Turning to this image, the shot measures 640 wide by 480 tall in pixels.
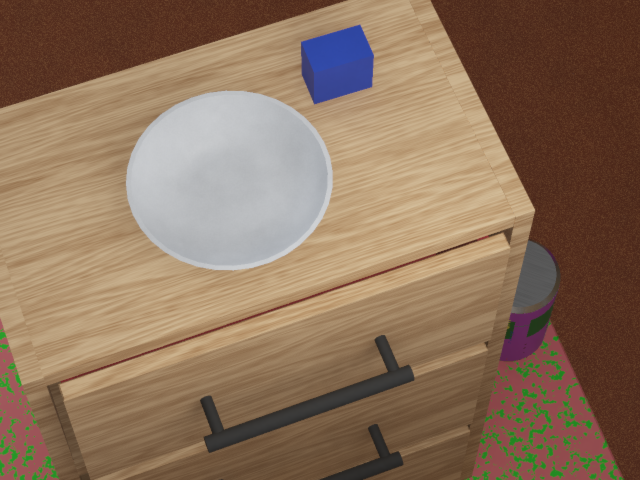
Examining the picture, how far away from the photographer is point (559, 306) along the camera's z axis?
7.474ft

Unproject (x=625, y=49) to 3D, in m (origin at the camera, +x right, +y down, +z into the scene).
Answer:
(0.442, -0.275, 2.469)

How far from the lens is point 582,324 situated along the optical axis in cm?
226.6

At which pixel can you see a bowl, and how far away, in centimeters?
(229, 180), 106.7 centimeters

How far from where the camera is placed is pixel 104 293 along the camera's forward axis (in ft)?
3.397

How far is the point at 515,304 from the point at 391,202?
411 mm

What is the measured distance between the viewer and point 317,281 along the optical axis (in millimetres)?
1040

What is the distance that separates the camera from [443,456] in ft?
4.519

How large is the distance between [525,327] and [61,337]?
564 mm

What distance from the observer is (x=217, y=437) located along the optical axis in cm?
107.8

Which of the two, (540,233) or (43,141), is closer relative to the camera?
(43,141)

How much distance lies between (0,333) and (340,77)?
59.5 centimetres

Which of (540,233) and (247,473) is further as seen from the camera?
(540,233)

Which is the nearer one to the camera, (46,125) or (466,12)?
(46,125)

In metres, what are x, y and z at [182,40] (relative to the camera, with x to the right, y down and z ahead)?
(-0.199, -0.289, 2.474)

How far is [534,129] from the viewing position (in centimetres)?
240.6

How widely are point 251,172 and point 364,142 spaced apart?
75 mm

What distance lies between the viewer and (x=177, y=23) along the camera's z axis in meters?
2.488
